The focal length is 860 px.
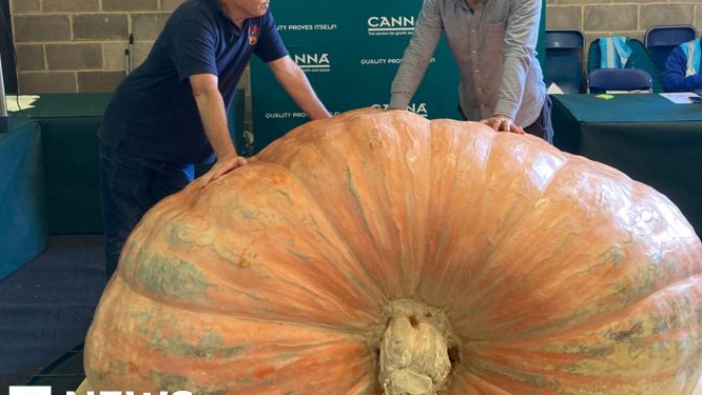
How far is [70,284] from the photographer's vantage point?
388 centimetres

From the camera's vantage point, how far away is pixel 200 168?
423 centimetres

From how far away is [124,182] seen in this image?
2932 mm

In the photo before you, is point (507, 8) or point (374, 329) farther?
point (507, 8)

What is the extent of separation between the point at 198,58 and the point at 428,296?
1.42 meters

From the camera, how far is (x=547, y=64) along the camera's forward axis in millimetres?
5485

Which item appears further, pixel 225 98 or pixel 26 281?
pixel 26 281

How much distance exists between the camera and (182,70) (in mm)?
2478

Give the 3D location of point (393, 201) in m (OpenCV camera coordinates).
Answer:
(0.06, 0.01, 1.27)

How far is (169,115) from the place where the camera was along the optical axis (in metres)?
2.81

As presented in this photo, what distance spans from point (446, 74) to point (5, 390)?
2.88m

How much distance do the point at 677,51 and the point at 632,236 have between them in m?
3.81

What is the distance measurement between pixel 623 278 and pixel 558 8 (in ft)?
14.9

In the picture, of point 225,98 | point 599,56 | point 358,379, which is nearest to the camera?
point 358,379

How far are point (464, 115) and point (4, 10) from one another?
3480 mm

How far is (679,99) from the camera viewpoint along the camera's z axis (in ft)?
13.8

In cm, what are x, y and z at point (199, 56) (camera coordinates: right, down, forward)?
(-42, -40, 246)

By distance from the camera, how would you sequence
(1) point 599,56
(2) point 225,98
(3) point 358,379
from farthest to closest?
(1) point 599,56 → (2) point 225,98 → (3) point 358,379

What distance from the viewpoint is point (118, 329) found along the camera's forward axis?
4.29 feet

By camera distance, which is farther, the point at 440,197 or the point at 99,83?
the point at 99,83

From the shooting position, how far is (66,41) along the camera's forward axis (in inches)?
222

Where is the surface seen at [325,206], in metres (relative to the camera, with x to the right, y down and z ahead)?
(-0.04, 0.01, 1.29)

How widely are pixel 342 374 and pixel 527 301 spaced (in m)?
0.28
